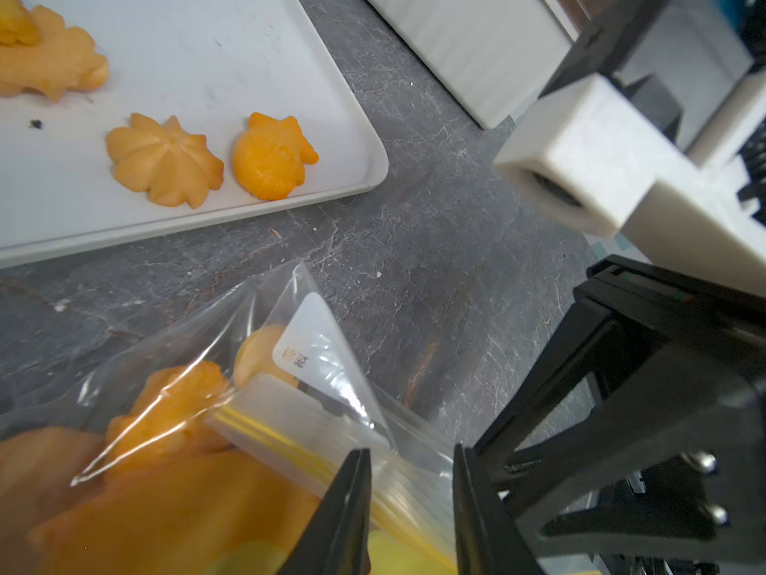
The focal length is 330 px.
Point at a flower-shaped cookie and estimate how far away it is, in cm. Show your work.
Position in the image: (166, 162)
Edge pixels: (144, 191), (183, 130)
Apparent size = √((183 − 144)² + (191 − 130)²) = 72 px
True size ≈ 3.1 cm
Depth = focal length × true size / apparent size = 330 × 3.1 / 72 = 14.2 cm
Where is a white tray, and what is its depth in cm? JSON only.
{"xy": [208, 61], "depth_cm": 18.7}
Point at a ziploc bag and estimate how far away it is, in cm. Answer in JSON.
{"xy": [66, 511], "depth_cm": 8.9}
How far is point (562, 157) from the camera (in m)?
0.063
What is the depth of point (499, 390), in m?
0.236
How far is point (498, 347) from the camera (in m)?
0.255
